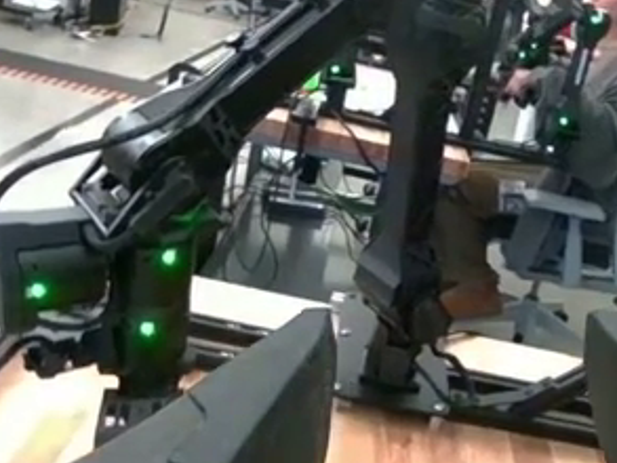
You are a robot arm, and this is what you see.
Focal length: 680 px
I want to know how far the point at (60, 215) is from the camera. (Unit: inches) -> Roughly 18.3 inches from the viewpoint.
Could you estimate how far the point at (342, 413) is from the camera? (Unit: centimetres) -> 69.5 centimetres.
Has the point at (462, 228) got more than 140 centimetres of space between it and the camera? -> Yes
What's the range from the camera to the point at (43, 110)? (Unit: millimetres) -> About 4152 millimetres.
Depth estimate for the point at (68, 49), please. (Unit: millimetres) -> Roughly 5436 millimetres.
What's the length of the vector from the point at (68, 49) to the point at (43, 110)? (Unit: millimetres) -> The distance is about 1482 millimetres.
